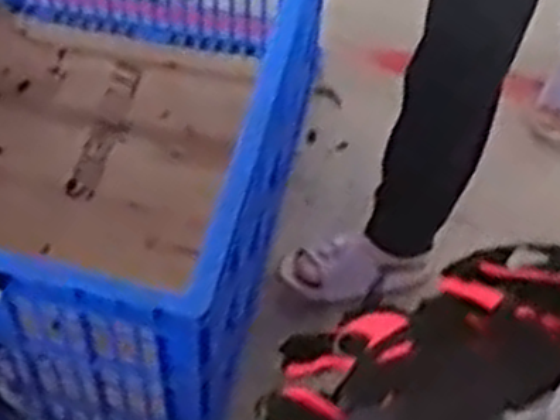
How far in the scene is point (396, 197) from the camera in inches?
61.11

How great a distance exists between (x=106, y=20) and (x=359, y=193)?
537 mm

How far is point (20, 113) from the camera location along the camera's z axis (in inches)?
67.37

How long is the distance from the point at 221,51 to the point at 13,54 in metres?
0.359

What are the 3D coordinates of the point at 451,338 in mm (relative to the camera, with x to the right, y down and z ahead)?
(143, 107, 959)

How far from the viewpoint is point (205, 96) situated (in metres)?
1.770

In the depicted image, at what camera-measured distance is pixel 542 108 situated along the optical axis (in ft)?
5.902

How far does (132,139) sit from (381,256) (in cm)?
43.7

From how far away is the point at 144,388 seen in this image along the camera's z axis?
1.284m

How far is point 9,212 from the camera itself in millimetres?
1644

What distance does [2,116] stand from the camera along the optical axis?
1711 millimetres

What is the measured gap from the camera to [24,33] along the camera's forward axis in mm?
1800

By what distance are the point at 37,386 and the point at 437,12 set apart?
0.687 meters

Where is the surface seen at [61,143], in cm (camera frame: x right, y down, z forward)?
(-35.1, -10.5, 170.4)

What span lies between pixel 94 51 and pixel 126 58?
61 mm

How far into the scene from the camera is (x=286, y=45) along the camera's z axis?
125.7 centimetres

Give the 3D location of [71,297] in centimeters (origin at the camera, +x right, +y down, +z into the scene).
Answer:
(-21.0, 8.8, 107.9)
